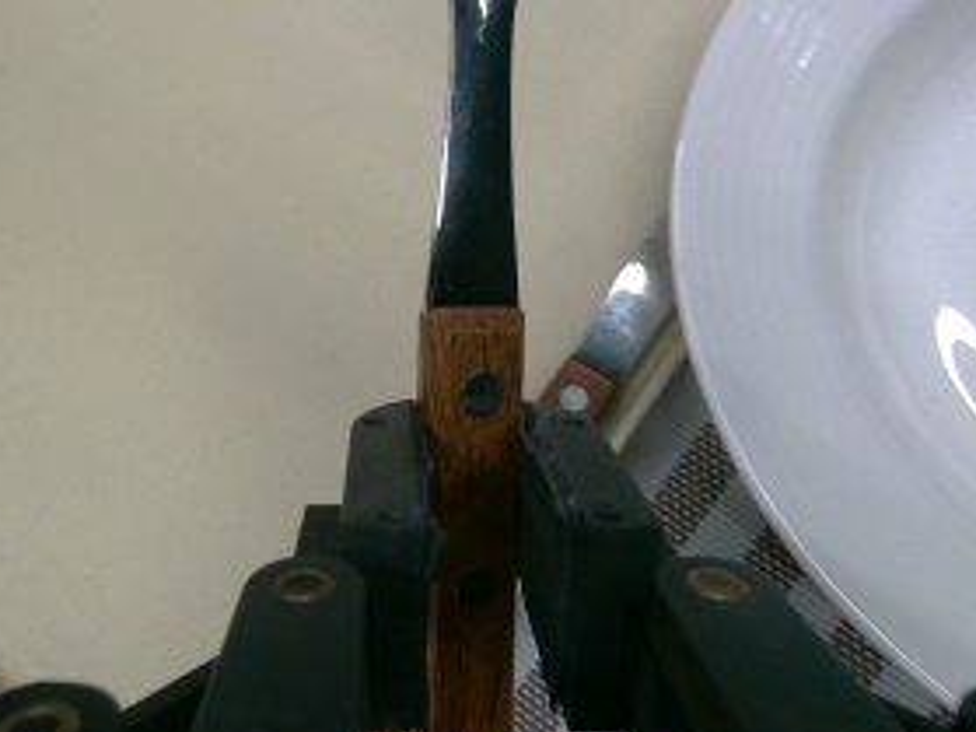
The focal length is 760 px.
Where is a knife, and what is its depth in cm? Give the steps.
Pixel: (634, 316)
Edges: (599, 310), (653, 343)
Size in the image = sqrt((653 - 599)^2 + (343 - 310)^2) = 63 px
Physical size: about 1.4 cm
Depth = focal length * physical size / size in the image = 760 * 1.4 / 63 = 16.9 cm
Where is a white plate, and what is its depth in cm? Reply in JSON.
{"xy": [914, 173], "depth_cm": 16.6}
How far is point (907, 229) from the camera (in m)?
0.164
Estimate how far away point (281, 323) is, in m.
0.191
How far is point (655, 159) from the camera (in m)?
0.184
